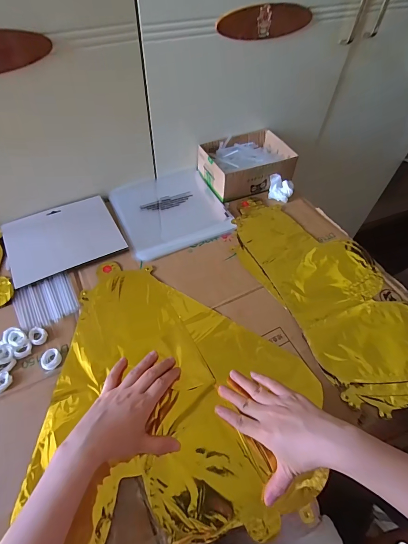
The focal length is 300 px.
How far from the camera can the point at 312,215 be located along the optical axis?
0.64 meters

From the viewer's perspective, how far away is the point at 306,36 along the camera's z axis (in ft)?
2.19

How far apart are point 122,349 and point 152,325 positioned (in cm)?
5.6

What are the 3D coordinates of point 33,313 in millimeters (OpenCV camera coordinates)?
(-269, 66, 473)

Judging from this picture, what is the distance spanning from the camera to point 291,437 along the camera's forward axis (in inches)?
13.47

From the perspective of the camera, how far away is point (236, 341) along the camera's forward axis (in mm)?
463

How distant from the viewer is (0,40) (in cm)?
40.3

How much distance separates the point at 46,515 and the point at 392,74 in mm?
1537

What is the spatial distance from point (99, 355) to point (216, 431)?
0.641 feet

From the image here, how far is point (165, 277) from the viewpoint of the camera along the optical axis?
1.734 feet

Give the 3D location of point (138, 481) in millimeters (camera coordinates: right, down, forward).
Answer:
(-78, 249, 357)

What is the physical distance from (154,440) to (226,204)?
46.8 cm

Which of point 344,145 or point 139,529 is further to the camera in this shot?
point 344,145

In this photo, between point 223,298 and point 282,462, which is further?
point 223,298

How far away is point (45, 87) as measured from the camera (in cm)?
56.2

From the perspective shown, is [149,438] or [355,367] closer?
[149,438]

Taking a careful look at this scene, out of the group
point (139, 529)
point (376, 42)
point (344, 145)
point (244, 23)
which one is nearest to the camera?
point (139, 529)

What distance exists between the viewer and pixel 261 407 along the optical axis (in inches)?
15.17

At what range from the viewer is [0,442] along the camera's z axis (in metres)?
0.37

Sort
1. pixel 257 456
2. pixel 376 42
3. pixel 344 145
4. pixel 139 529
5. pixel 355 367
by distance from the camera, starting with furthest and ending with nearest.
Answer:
pixel 344 145 → pixel 376 42 → pixel 355 367 → pixel 257 456 → pixel 139 529

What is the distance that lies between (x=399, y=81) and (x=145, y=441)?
1.42m

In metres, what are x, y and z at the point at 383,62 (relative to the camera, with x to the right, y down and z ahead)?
(0.681, -0.791, 1.134)

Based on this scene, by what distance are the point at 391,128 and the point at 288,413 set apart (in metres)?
1.26
